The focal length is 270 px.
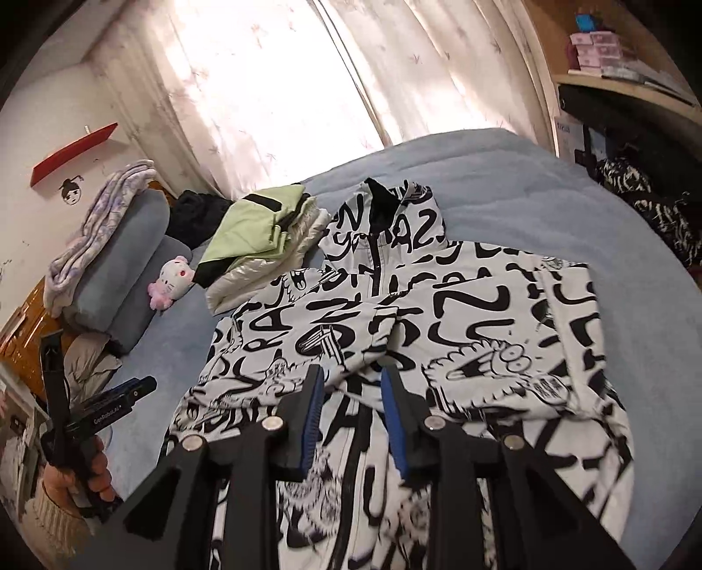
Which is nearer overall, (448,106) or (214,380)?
(214,380)

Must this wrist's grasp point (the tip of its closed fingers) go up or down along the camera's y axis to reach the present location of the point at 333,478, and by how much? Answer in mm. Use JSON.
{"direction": "down", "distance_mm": 136}

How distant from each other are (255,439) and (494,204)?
586mm

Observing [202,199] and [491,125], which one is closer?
[491,125]

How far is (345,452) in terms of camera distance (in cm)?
24.5

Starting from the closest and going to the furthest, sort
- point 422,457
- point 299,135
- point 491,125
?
1. point 422,457
2. point 491,125
3. point 299,135

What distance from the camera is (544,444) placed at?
174 mm

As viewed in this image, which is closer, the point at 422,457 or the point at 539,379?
the point at 422,457

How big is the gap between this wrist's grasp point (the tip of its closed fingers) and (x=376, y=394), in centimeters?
18.7

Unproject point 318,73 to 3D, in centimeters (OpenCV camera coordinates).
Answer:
(-15.5, -105.3, 89.9)

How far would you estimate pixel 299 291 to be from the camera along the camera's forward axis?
516 mm

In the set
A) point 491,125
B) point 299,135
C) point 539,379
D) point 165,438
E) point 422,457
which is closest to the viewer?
point 422,457

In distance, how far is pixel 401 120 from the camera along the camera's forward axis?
103.2 cm

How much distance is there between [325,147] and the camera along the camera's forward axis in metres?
1.18

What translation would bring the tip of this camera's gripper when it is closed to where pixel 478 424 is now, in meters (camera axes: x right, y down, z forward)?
(0.124, 0.084, 0.096)

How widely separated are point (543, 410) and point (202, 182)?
176.4cm

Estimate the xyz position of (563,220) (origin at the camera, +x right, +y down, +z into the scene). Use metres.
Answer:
(0.395, -0.154, 0.372)

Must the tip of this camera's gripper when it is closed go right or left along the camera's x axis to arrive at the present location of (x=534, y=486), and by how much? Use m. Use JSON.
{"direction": "right", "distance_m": 0.051}

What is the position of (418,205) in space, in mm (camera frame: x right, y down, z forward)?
(137, -202, 524)

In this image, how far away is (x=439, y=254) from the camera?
43.9 centimetres

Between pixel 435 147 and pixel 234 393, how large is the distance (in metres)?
1.01

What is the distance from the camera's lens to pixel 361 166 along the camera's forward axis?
1.02 m

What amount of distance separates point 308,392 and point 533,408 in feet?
0.77

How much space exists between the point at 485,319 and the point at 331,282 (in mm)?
280

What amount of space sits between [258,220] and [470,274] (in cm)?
44.8

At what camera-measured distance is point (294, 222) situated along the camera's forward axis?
22.49 inches

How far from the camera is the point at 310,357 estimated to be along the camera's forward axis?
38.3 cm
